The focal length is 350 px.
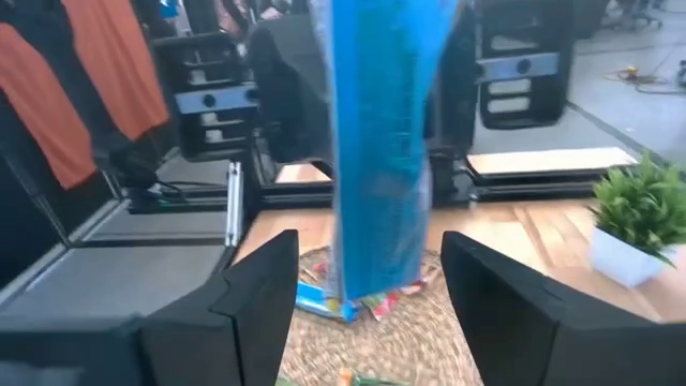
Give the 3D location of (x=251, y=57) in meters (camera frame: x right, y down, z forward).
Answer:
(-0.039, -0.058, 0.150)

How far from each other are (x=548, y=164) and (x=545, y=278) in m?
0.759

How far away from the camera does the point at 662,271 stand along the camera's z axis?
457 millimetres

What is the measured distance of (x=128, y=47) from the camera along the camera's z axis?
249.8 cm

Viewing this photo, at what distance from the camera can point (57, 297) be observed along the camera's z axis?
169.3 cm

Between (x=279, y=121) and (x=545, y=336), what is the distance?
0.427ft

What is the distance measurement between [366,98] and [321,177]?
0.683m

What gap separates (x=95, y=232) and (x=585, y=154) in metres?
2.603

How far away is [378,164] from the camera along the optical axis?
96 millimetres

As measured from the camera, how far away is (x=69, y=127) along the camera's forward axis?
2.082 metres

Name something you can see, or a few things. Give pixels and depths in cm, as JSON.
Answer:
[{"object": "smooth bright blue bar", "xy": [382, 150], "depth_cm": 9.5}]

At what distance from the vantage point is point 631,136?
2.467 m

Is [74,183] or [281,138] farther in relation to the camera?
[74,183]

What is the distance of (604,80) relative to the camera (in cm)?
343.5

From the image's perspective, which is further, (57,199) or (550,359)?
(57,199)

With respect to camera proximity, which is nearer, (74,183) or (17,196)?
(17,196)

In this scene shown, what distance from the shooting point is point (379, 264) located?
0.111m

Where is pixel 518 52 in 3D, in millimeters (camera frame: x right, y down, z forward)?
(83, -65, 161)
